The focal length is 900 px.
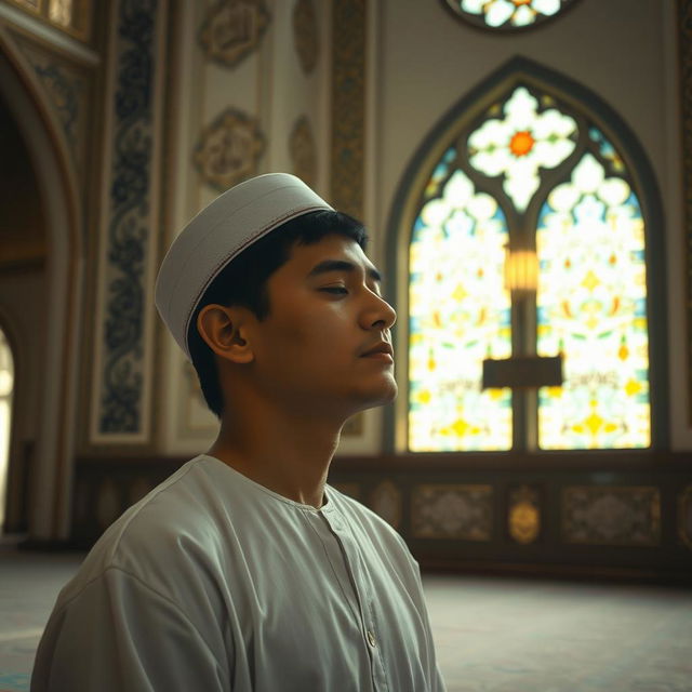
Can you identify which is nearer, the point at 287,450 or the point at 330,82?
the point at 287,450

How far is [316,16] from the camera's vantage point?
7.53 meters

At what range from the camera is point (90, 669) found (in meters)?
0.77

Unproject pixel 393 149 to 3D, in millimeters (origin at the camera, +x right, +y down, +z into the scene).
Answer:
(375, -1566, 7145)

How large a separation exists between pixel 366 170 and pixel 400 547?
6179 mm

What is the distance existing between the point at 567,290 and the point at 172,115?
12.0 ft

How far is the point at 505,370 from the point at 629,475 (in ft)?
3.77

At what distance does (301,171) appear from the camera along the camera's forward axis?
716 centimetres

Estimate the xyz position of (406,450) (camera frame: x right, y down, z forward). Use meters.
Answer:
(0.46, 0.79, 6.82)

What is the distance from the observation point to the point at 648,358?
6105mm

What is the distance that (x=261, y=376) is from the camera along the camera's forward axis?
1063 millimetres

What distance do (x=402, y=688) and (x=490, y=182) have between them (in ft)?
20.4

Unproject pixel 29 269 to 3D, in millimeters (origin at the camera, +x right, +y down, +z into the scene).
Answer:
(-4322, -1042, 12234)

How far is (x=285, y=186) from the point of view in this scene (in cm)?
106

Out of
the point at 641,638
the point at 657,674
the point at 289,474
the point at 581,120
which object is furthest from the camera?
the point at 581,120

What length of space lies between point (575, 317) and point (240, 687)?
5.92m

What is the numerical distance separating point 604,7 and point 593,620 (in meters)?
4.49

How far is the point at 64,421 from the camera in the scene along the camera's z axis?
25.3 ft

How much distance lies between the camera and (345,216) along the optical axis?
110 cm

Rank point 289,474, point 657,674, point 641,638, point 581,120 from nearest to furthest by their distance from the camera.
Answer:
point 289,474, point 657,674, point 641,638, point 581,120

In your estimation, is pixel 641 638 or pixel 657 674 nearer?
pixel 657 674

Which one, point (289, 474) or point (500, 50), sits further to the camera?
point (500, 50)

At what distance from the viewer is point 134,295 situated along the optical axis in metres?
7.66
